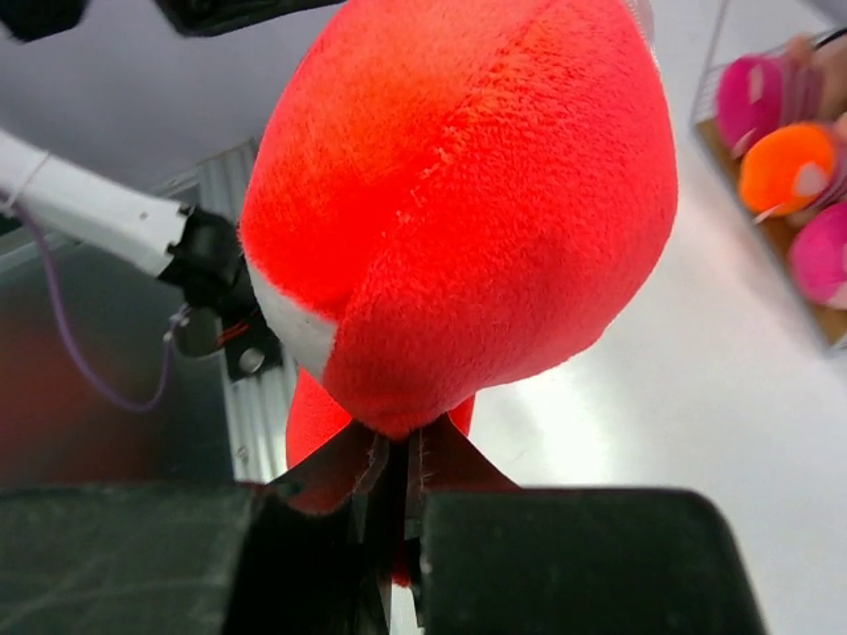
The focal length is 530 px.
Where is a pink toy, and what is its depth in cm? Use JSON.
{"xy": [818, 250], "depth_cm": 41.0}
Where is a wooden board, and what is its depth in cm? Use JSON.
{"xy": [777, 232], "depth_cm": 50.9}
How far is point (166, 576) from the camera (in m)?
0.03
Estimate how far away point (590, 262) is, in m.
0.10
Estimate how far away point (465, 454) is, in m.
0.09
